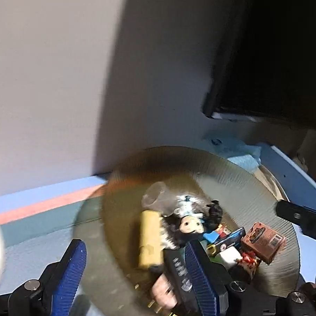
I need the width of the yellow battery at x=149, y=239.
2.6 centimetres.

Give me the depth of the orange box at x=263, y=241.
24.7 centimetres.

Distance of the ribbed golden bowl at x=257, y=185 from the lens?
30.4 centimetres.

how far away is the yellow battery at x=149, y=239 from the camera in this shot
23.7 centimetres.

